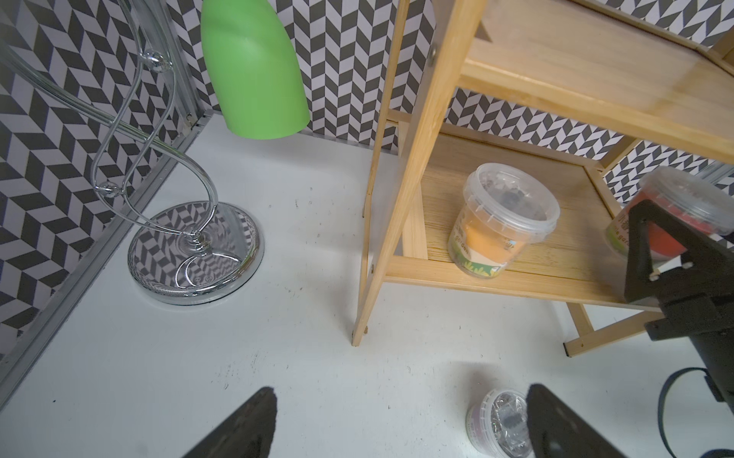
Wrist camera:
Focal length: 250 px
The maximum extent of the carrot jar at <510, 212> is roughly 3.5 inches.
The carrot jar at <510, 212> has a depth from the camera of 6.6 inches.
